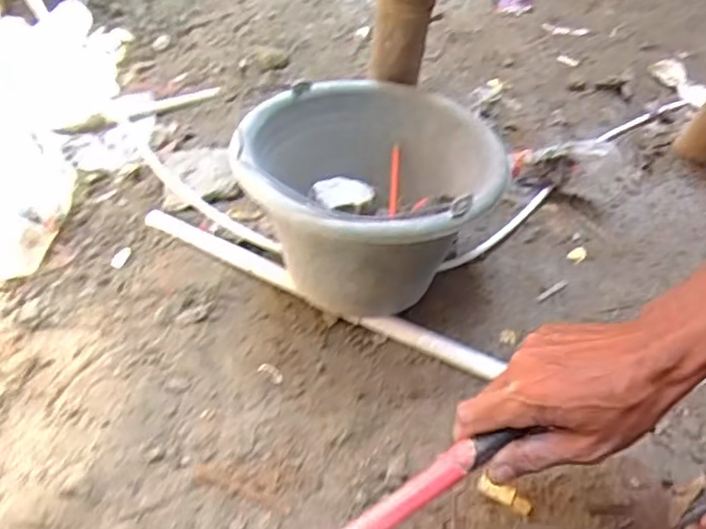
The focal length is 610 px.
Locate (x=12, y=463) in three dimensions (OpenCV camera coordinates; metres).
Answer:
(-0.305, 0.178, 0.547)

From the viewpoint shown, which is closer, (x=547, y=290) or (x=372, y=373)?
(x=372, y=373)

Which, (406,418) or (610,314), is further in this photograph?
(610,314)

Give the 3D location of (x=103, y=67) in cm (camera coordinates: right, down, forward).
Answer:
(-39.6, -31.2, 96.7)

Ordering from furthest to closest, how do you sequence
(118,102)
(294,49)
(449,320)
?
(294,49)
(118,102)
(449,320)

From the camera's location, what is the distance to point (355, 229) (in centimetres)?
49.4

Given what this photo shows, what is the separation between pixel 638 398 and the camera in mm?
379

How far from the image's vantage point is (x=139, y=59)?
101.3 cm

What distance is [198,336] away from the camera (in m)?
0.63

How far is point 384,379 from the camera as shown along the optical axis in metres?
0.61

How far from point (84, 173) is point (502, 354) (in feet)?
1.93

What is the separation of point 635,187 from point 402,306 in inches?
15.07

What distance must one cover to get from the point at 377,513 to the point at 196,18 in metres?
0.93

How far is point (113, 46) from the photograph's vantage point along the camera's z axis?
3.290ft

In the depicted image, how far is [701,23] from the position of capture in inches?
42.08

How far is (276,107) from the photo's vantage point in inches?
24.67

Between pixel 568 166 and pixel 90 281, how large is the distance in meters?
0.58

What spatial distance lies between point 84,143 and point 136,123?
7.8cm

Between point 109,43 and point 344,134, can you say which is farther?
point 109,43

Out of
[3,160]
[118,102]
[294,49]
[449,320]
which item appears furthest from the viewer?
[294,49]

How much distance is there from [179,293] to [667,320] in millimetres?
479

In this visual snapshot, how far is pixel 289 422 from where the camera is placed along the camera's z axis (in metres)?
0.58

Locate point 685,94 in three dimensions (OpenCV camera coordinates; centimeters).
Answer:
(50.1, -25.7, 92.0)
